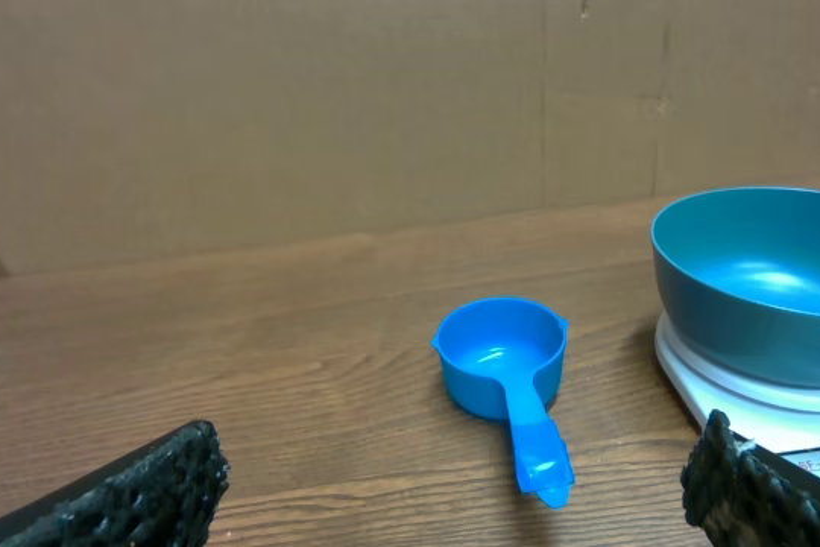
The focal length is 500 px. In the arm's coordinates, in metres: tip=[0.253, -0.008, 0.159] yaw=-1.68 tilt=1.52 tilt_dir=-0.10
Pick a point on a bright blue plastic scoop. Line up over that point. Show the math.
Bright blue plastic scoop: pixel (501, 336)
Going straight down, the gripper lands: below the picture
Gap right in the picture ≈ 0.016 m
Gap up in the picture ≈ 0.234 m
Picture right, in the arm's axes = (cos(yaw), sin(yaw)) = (cos(-1.68), sin(-1.68)) = (-0.109, -0.994)
Picture up, in the arm's axes = (-sin(yaw), cos(yaw)) = (0.994, -0.109)
Move = gap right × picture right + gap up × picture up = 0.016 × (-0.109, -0.994) + 0.234 × (0.994, -0.109) = (0.231, -0.041) m
Goal = tip + move = (0.253, -0.008) + (0.231, -0.041) = (0.484, -0.049) m
Distance to move = √(0.231² + (-0.041)²) = 0.235 m
Already lined up (within 0.02 m)? 0.235 ≥ 0.02, so no
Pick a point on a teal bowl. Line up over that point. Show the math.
Teal bowl: pixel (802, 272)
Going straight down, the gripper lands: below the picture
Gap right in the picture ≈ 0.237 m
Gap up in the picture ≈ 0.247 m
Picture right, in the arm's axes = (cos(yaw), sin(yaw)) = (cos(-1.68), sin(-1.68)) = (-0.109, -0.994)
Picture up, in the arm's axes = (-sin(yaw), cos(yaw)) = (0.994, -0.109)
Move = gap right × picture right + gap up × picture up = 0.237 × (-0.109, -0.994) + 0.247 × (0.994, -0.109) = (0.220, -0.263) m
Goal = tip + move = (0.253, -0.008) + (0.220, -0.263) = (0.473, -0.271) m
Distance to move = √(0.220² + (-0.263)²) = 0.343 m
Already lined up (within 0.02 m)? 0.343 ≥ 0.02, so no
